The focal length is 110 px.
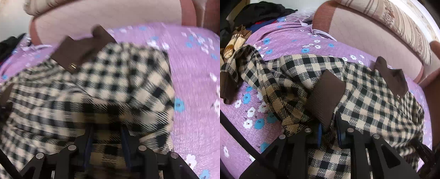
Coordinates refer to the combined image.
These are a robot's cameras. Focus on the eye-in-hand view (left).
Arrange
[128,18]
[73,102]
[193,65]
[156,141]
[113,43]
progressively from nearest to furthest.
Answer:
[156,141]
[73,102]
[193,65]
[113,43]
[128,18]

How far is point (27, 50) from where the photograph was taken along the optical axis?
17.04 inches

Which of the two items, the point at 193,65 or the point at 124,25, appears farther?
the point at 124,25

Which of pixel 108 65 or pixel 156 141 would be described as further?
pixel 108 65

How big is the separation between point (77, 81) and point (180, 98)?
0.586 feet

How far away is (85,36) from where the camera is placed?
0.360 meters

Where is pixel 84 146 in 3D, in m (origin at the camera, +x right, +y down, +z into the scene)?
(-0.020, 0.045, 0.077)

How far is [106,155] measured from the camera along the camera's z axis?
103mm

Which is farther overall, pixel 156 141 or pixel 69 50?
pixel 69 50

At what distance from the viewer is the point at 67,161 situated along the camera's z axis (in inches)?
2.21

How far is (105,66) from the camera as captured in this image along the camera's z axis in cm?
19.6

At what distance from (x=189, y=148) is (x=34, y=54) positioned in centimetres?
59.0

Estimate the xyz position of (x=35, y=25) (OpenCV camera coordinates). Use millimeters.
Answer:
(-340, -309, 356)

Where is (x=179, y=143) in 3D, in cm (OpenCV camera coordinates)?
(8.7, 6.4, 10.2)

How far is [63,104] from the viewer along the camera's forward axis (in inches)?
4.92

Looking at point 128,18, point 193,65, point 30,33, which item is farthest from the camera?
point 30,33

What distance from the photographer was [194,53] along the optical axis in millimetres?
187

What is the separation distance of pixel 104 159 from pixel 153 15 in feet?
1.449

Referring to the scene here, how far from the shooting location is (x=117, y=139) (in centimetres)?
11.4

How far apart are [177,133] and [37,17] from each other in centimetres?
61.2

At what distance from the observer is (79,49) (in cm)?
24.4

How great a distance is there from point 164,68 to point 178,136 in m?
0.092

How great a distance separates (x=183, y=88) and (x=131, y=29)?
252 mm
